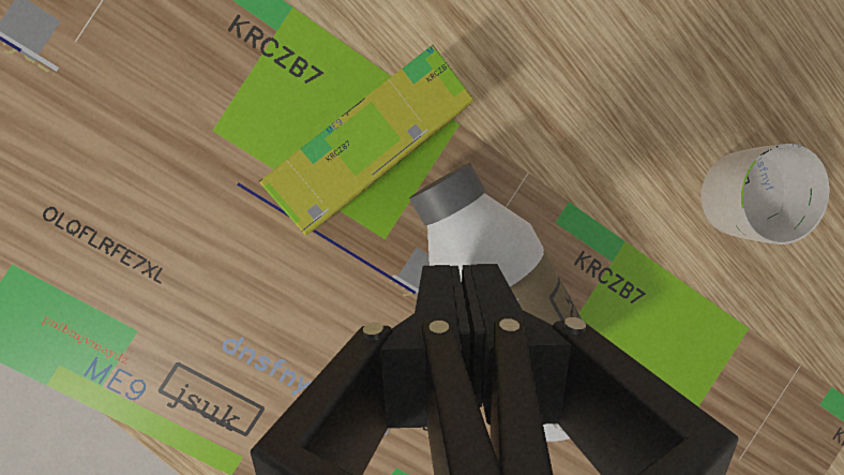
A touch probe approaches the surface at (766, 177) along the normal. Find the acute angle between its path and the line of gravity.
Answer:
about 0 degrees
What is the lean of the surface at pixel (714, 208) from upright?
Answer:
about 5 degrees
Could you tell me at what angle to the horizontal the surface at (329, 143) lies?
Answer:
about 0 degrees
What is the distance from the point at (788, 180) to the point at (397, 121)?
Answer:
about 21 cm
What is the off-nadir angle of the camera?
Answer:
about 10 degrees
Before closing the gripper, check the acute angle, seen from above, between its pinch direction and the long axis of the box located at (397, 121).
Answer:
about 37 degrees
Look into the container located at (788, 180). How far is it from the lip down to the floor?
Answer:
about 2 cm
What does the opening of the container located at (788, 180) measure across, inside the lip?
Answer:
about 5 cm
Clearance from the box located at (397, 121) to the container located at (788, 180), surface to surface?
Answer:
about 13 cm
